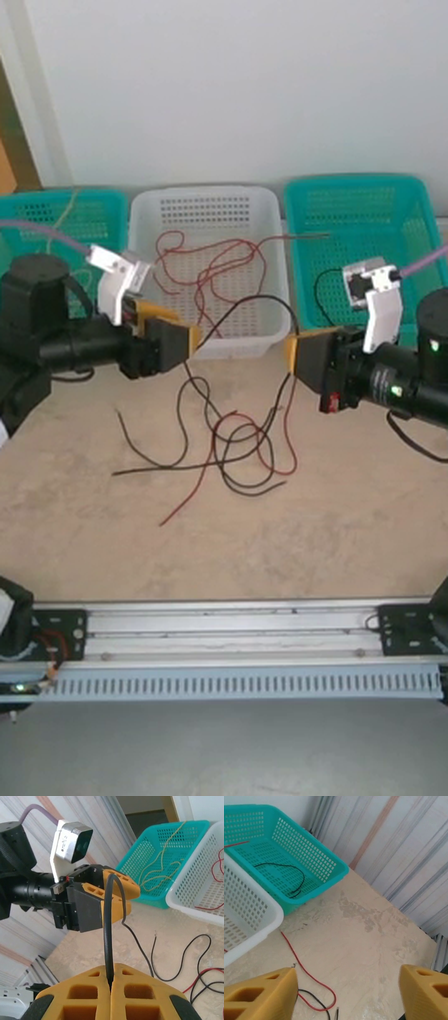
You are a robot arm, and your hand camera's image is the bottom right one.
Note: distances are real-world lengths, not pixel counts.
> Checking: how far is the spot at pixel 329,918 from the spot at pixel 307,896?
14.8 cm
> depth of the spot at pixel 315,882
60.6 cm
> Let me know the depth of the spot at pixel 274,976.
8.2 cm
